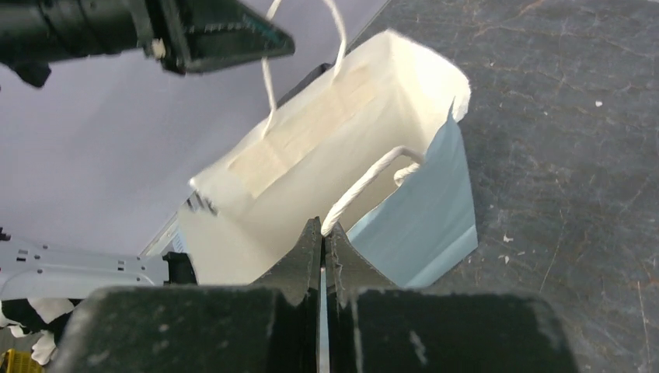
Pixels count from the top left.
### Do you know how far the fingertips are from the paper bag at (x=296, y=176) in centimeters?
approximately 16.4 cm

